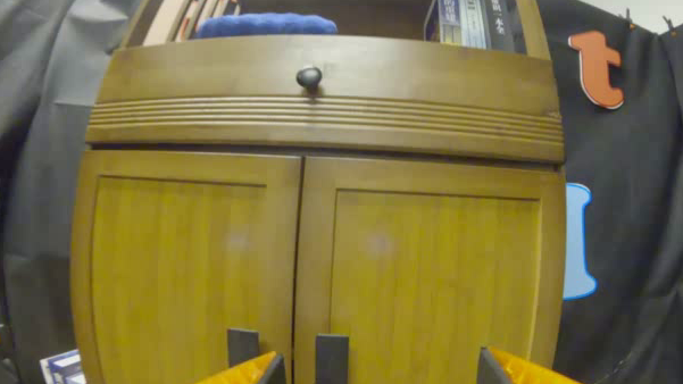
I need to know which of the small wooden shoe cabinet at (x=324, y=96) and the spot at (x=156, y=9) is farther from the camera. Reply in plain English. Between the small wooden shoe cabinet at (x=324, y=96) and the spot at (x=156, y=9), the object deeper in the scene is the spot at (x=156, y=9).
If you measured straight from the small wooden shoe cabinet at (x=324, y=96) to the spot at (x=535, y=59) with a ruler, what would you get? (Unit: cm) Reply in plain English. Taking depth into account, the small wooden shoe cabinet at (x=324, y=96) and the spot at (x=535, y=59) are 25.3 cm apart.
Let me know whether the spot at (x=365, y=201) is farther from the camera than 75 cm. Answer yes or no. No.
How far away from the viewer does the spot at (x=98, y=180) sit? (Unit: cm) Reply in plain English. The depth of the spot at (x=98, y=180) is 35.0 cm.
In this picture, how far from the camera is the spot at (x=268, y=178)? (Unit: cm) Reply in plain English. The camera sees the spot at (x=268, y=178) at a depth of 34.7 cm.
